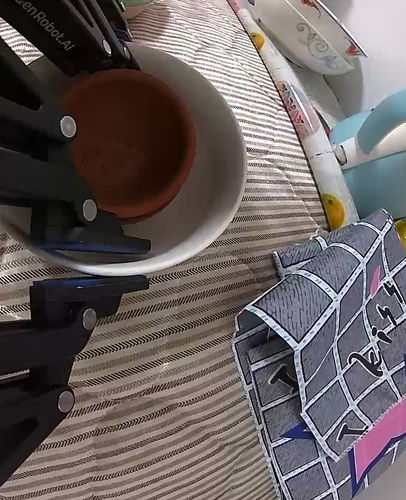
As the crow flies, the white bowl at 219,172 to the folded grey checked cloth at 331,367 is 15.5 cm.
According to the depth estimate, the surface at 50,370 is 6.3 cm from the camera.
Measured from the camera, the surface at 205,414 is 15.3 cm away.
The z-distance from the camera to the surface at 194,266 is 17.2 cm.
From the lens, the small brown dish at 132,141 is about 12.2 cm away.
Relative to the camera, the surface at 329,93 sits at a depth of 36.0 cm.
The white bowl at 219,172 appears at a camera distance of 13.3 cm.
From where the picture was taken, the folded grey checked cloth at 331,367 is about 16.6 cm away.
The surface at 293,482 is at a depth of 15.2 cm.
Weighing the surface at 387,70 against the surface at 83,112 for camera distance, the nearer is the surface at 83,112.
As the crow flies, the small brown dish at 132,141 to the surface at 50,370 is 10.7 cm.
